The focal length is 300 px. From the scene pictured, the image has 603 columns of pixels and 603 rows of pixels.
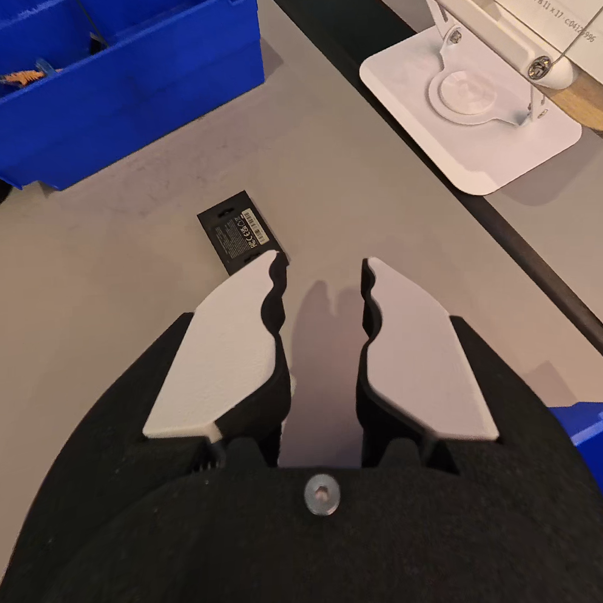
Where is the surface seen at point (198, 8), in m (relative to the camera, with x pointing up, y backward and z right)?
(0.254, -0.255, -0.088)

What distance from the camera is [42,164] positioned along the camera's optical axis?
1.011 feet

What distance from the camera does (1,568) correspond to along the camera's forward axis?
26.1cm

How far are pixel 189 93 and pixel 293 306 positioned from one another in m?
0.254

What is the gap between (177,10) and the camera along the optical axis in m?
0.400

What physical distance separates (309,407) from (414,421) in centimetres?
21.1

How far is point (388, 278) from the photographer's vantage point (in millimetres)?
106

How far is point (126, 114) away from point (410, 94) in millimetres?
306

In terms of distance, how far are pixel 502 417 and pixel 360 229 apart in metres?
0.257

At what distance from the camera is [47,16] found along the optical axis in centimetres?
35.5

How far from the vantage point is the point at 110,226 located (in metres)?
0.329

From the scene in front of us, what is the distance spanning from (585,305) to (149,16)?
24.13 inches

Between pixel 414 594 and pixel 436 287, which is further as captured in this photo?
pixel 436 287

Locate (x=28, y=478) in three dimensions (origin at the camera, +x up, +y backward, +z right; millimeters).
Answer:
(-142, -275, -219)

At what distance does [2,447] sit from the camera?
0.284m

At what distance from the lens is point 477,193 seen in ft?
0.957

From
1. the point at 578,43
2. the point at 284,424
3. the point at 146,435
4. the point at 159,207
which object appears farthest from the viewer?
the point at 159,207

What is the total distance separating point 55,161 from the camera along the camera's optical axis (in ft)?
1.026

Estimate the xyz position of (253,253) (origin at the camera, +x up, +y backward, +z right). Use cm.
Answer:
(4.5, -27.9, -4.2)

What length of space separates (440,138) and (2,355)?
481 millimetres

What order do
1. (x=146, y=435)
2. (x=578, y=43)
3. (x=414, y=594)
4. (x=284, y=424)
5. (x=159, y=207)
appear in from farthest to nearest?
1. (x=159, y=207)
2. (x=284, y=424)
3. (x=578, y=43)
4. (x=146, y=435)
5. (x=414, y=594)

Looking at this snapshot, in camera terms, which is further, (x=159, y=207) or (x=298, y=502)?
(x=159, y=207)
